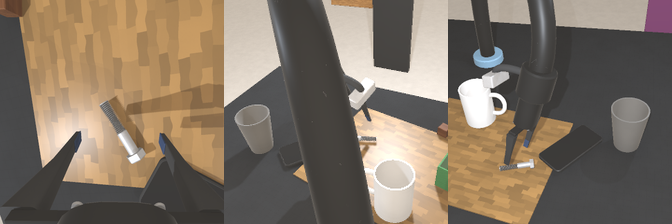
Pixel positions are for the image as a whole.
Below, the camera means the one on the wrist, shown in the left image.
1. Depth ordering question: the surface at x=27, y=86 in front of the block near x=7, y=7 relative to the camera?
nope
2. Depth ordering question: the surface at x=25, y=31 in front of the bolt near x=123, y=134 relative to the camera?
nope
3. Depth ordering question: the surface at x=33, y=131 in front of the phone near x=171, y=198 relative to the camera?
nope
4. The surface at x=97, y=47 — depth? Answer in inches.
approx. 7.3 in
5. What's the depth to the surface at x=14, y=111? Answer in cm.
approx. 24.2 cm
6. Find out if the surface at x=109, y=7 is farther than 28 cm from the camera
nope
